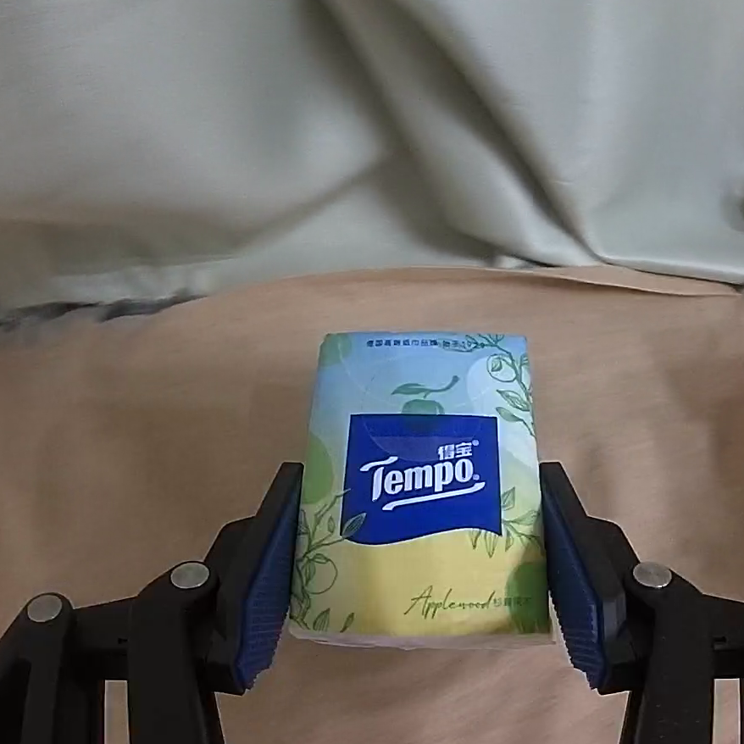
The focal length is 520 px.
### Which side border of the image, right or left, has more space between it and the beige cloth at column 83, row 462?
Right.

### Scanning this image left to right, as in English, would you reach the beige cloth at column 83, row 462 before or after the centre?
Before.

